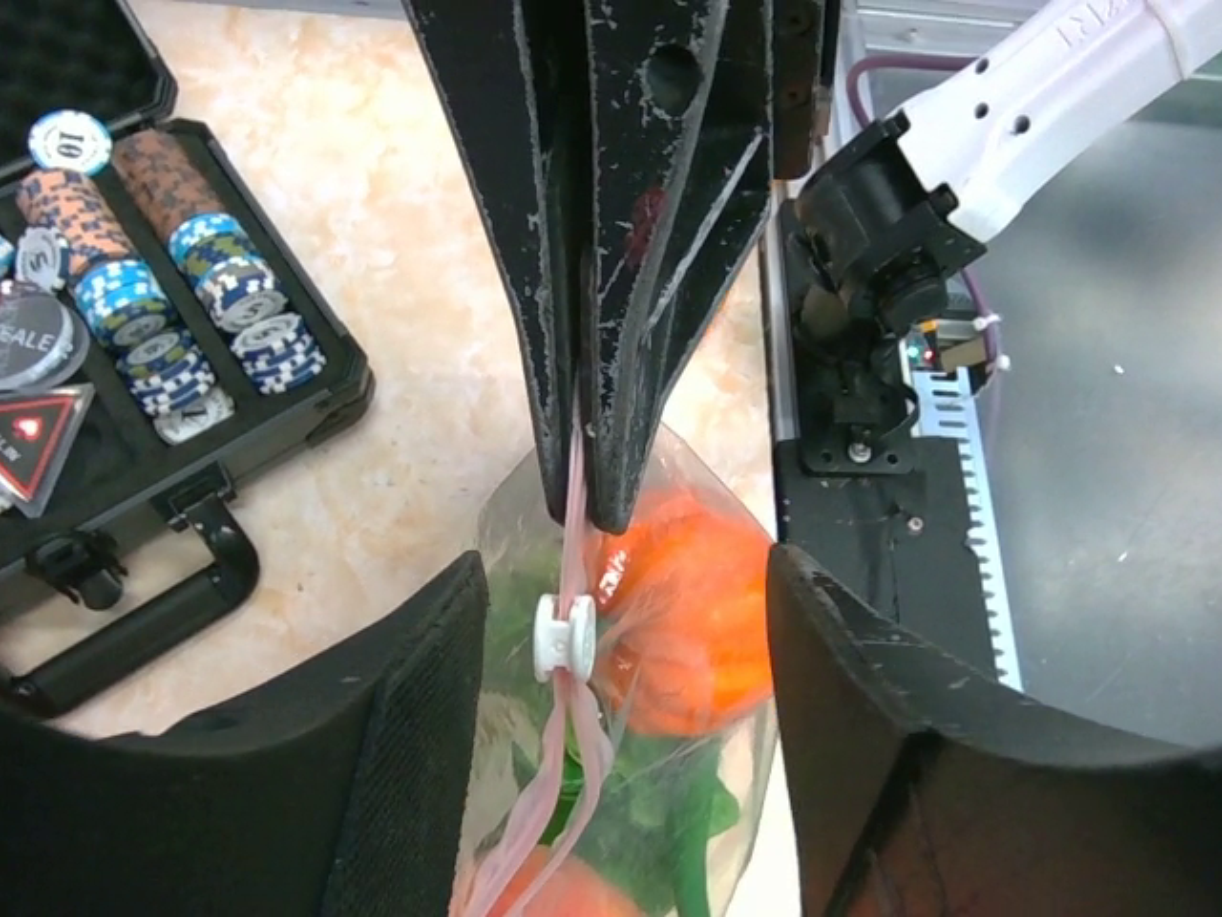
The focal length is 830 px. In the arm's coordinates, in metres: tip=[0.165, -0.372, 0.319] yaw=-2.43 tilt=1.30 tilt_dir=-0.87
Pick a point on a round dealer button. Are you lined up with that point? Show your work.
Round dealer button: at (12, 341)
Spot straight below the gripper: (607, 670)
Offset right in the picture ≈ -0.293 m
Offset up in the picture ≈ 0.173 m
Picture right, in the arm's axes = (cos(yaw), sin(yaw)) = (cos(-2.43), sin(-2.43)) = (-0.757, -0.653)
Picture up, in the arm's axes = (-sin(yaw), cos(yaw)) = (0.653, -0.757)
Move = offset right × picture right + offset up × picture up = -0.293 × (-0.757, -0.653) + 0.173 × (0.653, -0.757) = (0.335, 0.060) m
New position = tip + move = (0.165, -0.372) + (0.335, 0.060) = (0.500, -0.312) m
Distance to move = √(0.335² + 0.060²) = 0.340 m
Lined up (within 0.02 m)? 0.340 ≥ 0.02, so no
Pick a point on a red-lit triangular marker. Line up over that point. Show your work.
Red-lit triangular marker: at (12, 425)
Spot straight below the gripper: (607, 670)
Offset right in the picture ≈ -0.287 m
Offset up in the picture ≈ 0.133 m
Picture right, in the arm's axes = (cos(yaw), sin(yaw)) = (cos(-2.43), sin(-2.43)) = (-0.757, -0.653)
Picture up, in the arm's axes = (-sin(yaw), cos(yaw)) = (0.653, -0.757)
Move = offset right × picture right + offset up × picture up = -0.287 × (-0.757, -0.653) + 0.133 × (0.653, -0.757) = (0.304, 0.087) m
New position = tip + move = (0.165, -0.372) + (0.304, 0.087) = (0.469, -0.285) m
Distance to move = √(0.304² + 0.087²) = 0.316 m
Lined up already (within 0.02 m)? 0.316 ≥ 0.02, so no
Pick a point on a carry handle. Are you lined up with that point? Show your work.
Carry handle: at (125, 640)
Spot straight below the gripper: (607, 670)
Offset right in the picture ≈ -0.230 m
Offset up in the picture ≈ 0.038 m
Picture right, in the arm's axes = (cos(yaw), sin(yaw)) = (cos(-2.43), sin(-2.43)) = (-0.757, -0.653)
Picture up, in the arm's axes = (-sin(yaw), cos(yaw)) = (0.653, -0.757)
Move = offset right × picture right + offset up × picture up = -0.230 × (-0.757, -0.653) + 0.038 × (0.653, -0.757) = (0.199, 0.121) m
New position = tip + move = (0.165, -0.372) + (0.199, 0.121) = (0.364, -0.251) m
Distance to move = √(0.199² + 0.121²) = 0.233 m
Lined up (within 0.02 m)? 0.233 ≥ 0.02, so no
